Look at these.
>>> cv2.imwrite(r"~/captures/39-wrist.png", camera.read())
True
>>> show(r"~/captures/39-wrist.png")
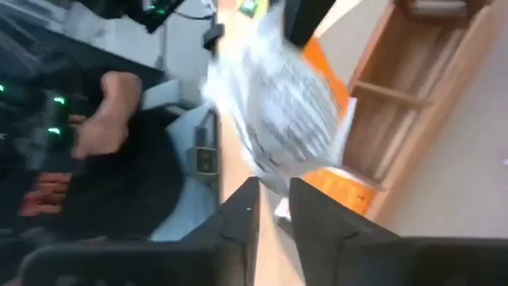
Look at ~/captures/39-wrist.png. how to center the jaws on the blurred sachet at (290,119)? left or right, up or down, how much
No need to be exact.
Move 1 cm to the right and 3 cm up.
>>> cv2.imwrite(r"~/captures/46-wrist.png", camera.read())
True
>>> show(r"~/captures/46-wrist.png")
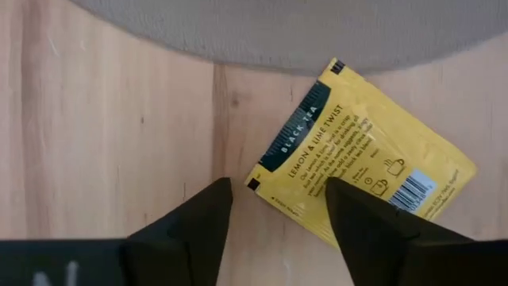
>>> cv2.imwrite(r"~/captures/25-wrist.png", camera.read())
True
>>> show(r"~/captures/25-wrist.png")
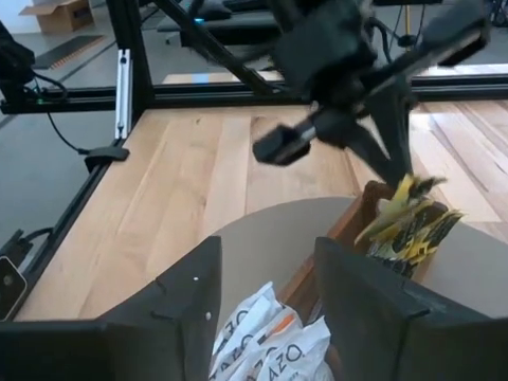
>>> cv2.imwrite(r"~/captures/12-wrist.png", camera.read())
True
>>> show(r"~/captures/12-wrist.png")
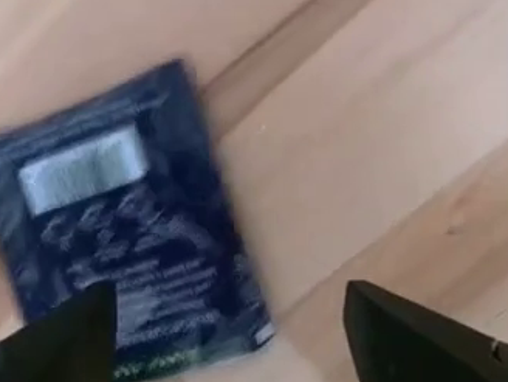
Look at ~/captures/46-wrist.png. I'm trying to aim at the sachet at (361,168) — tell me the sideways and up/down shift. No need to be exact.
Jog 3 cm to the right and 1 cm up.
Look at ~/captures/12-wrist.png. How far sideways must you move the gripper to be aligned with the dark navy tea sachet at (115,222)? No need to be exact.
Just about 3 cm to the left.
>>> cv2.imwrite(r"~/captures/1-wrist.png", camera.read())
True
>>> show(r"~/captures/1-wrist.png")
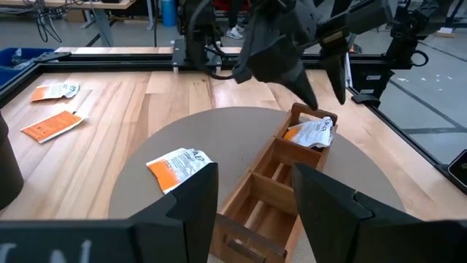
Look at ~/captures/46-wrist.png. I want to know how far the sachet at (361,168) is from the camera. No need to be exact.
Roughly 11 cm from the viewpoint.
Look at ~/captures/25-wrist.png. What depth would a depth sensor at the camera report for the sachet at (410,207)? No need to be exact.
It's roughly 25 cm from the lens.
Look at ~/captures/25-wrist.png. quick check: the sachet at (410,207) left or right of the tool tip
Looks like right.
